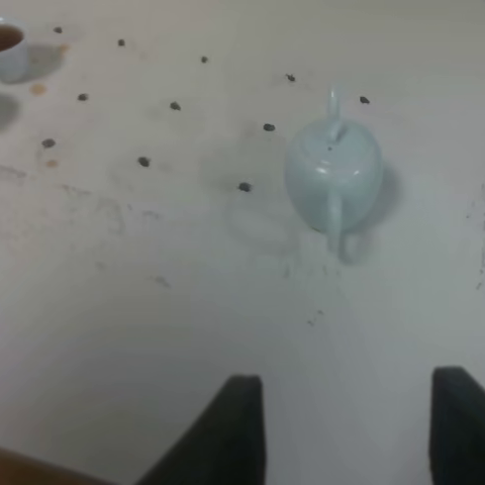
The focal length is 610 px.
[request] Poking the handle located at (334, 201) so it moves away from the image's vertical centre line: right or left side?
[reply] Left.
[request] Viewed in portrait after an anticlockwise quarter-turn, does the teapot lie toward the bottom or top?
[reply] Top.
